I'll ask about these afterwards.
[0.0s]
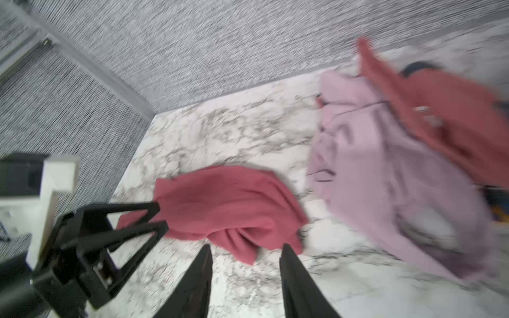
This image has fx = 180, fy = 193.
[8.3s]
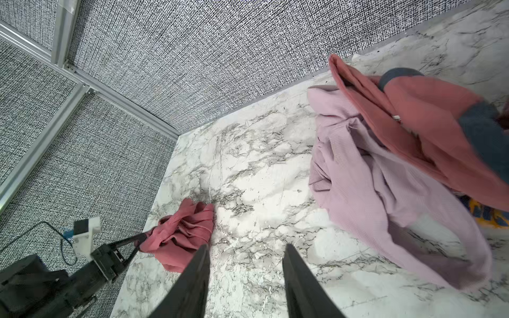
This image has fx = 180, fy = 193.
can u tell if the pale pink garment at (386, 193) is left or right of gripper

right

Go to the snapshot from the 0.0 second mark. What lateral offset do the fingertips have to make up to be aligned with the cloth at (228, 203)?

left 3.3 cm

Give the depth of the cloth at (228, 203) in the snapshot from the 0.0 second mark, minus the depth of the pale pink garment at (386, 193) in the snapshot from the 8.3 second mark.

14.4 cm

